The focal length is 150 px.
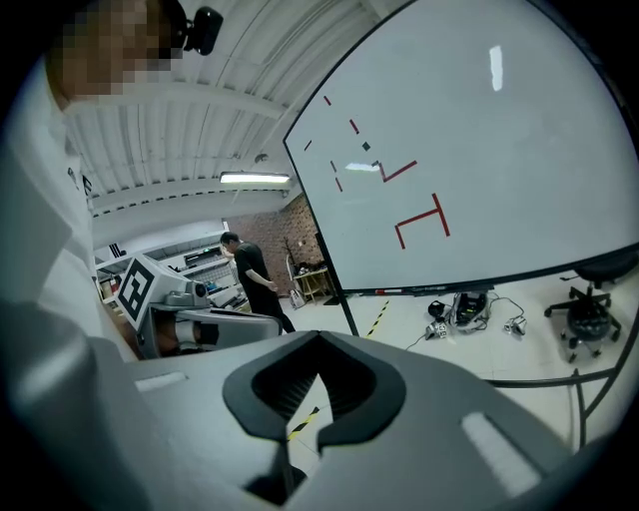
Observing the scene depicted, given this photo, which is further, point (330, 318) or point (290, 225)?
point (290, 225)

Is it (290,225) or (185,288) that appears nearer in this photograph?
(185,288)

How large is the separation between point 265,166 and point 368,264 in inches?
114.36

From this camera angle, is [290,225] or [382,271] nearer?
[382,271]

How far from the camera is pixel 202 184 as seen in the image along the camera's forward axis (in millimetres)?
2014

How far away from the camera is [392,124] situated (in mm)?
336

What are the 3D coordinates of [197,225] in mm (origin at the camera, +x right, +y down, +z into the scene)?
(-3017, -780, 2998)

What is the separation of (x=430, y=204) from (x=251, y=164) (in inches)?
100.38

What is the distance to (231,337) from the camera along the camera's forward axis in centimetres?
11.5

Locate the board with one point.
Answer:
(479, 171)

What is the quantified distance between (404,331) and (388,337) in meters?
0.192

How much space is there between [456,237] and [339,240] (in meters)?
0.440

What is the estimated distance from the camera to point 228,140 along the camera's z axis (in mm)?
1547

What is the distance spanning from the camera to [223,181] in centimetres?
178.7

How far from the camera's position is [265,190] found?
3.433 m

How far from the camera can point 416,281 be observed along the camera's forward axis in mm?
451

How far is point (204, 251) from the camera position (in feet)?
7.096

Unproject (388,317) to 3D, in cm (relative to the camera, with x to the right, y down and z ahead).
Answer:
(91.4, 83.0, 188.4)
